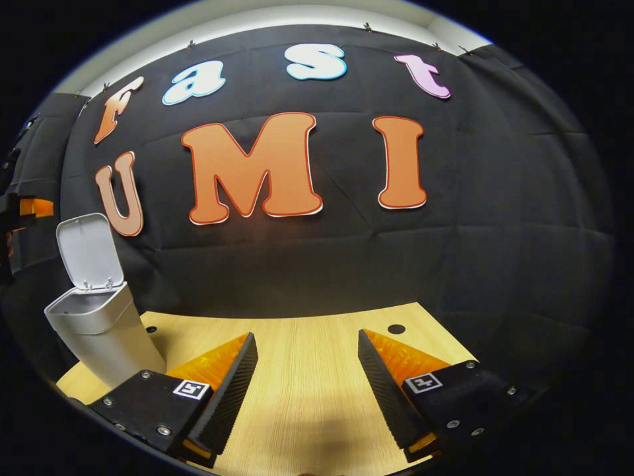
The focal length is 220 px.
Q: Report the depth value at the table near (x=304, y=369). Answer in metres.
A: around 0.405 m
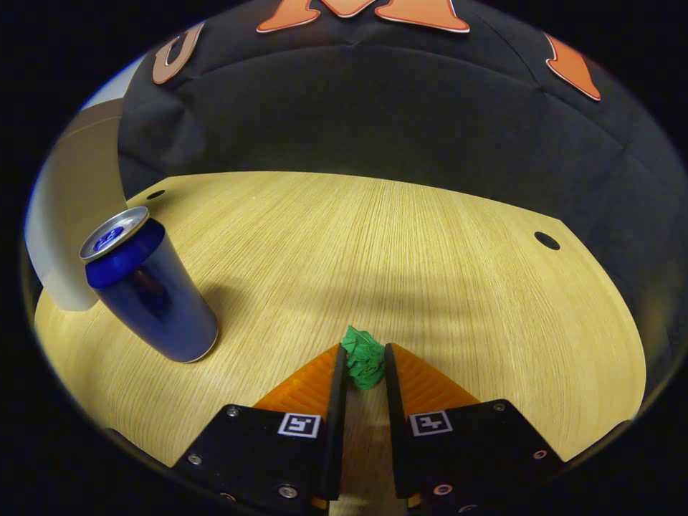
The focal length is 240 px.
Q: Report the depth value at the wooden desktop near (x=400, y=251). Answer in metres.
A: around 0.235 m
